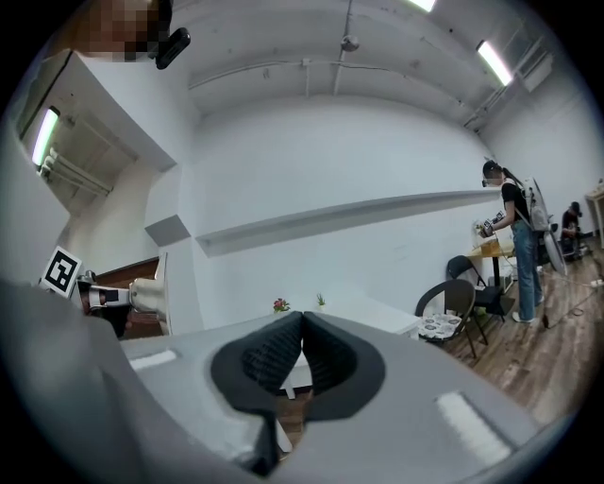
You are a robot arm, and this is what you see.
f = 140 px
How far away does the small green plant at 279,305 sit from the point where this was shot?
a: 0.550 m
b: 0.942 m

b

